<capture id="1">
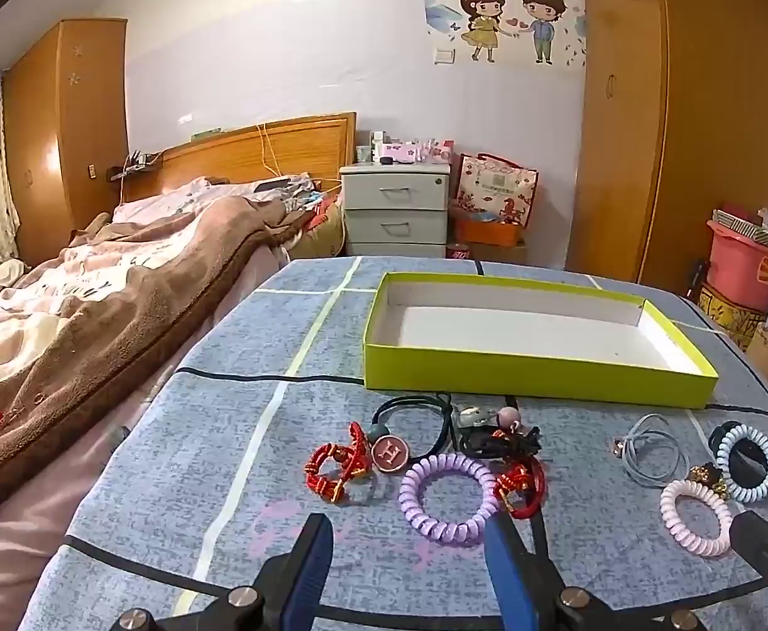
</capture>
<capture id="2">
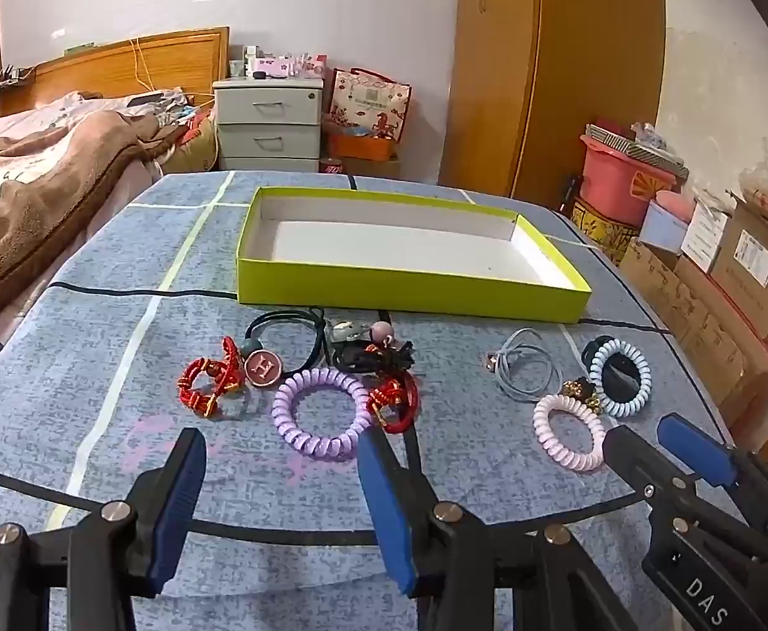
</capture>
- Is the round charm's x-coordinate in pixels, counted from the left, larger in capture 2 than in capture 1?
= no
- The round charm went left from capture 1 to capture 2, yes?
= yes
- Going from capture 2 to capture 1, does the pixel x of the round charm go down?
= no
